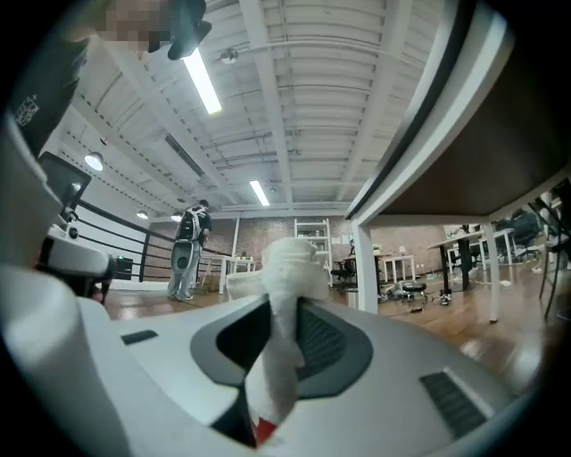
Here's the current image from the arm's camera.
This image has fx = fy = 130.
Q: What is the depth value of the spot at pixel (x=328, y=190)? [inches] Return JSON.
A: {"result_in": 163.2}
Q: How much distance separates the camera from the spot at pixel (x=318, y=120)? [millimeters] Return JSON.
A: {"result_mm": 2007}
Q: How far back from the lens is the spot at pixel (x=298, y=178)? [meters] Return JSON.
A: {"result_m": 3.662}
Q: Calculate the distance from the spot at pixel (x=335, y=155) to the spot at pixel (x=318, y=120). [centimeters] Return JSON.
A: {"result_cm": 98.8}
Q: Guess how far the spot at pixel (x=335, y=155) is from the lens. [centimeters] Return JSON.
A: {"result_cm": 278.8}
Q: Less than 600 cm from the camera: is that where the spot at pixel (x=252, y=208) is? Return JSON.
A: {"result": true}
